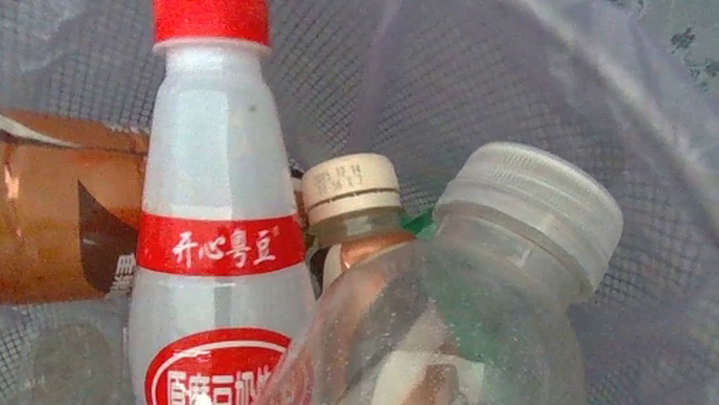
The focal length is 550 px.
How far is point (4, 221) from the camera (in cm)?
13.6
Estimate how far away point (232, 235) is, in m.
0.136
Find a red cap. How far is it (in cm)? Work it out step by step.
Location: (211, 9)
Edges: (154, 5), (266, 7)
Size in pixels = √((266 - 154)² + (7 - 5)²) = 112 px
Physical size ≈ 2.8 cm
Depth = focal length × physical size / size in pixels = 550 × 2.8 / 112 = 13.8 cm
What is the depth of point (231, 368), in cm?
13.5
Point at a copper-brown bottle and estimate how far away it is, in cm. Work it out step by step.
Location: (19, 221)
Edges: (33, 113), (33, 303)
Size in pixels = 303 - 113 = 190 px
Physical size ≈ 5.2 cm
Depth = focal length × physical size / size in pixels = 550 × 5.2 / 190 = 15.1 cm
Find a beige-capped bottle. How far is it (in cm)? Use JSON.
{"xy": [351, 193], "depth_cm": 16.5}
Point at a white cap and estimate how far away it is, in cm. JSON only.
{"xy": [537, 206], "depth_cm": 13.1}
